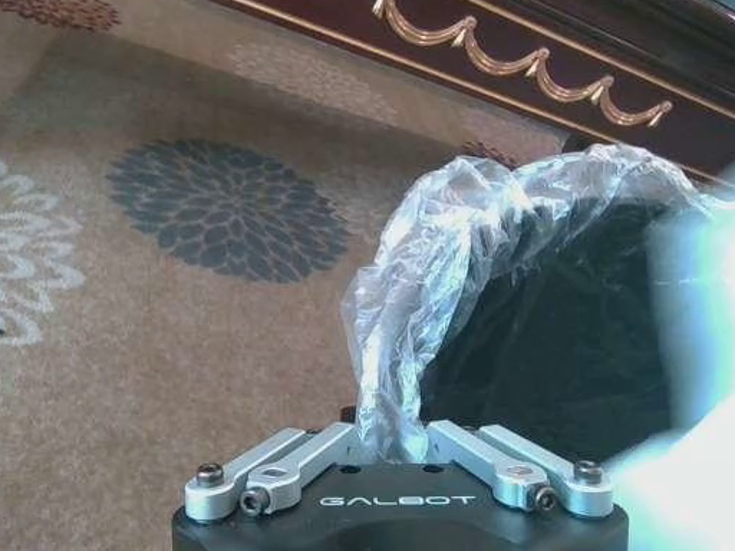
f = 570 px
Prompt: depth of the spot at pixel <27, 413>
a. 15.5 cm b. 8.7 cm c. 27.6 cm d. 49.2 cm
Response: d. 49.2 cm

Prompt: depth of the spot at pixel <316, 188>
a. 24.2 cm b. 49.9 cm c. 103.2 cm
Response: c. 103.2 cm

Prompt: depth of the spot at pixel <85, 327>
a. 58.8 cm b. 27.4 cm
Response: a. 58.8 cm

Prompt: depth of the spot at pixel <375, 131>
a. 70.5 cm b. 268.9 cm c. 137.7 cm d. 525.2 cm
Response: c. 137.7 cm

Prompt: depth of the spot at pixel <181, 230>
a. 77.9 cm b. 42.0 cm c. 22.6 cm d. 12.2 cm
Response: a. 77.9 cm

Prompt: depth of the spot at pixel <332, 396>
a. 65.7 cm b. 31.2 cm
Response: a. 65.7 cm

